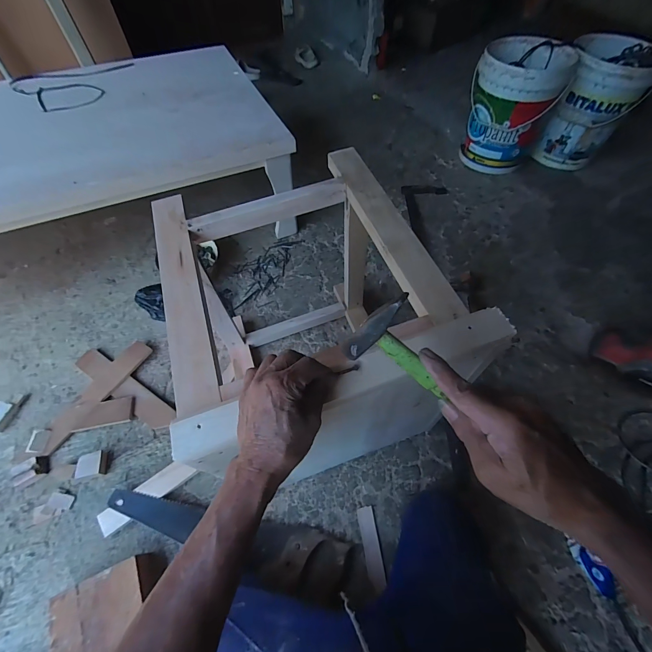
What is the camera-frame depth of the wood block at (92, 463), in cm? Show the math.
Edges: (74, 468), (107, 461)
Actual size across the view ≈ 7.7 cm
Size in pixels = √((107 - 74)² + (468 - 461)²) = 34 px
Focal length ≈ 330 px
Distance = focal length × actual size / size in pixels = 330 × 7.7 / 34 = 74.7 cm
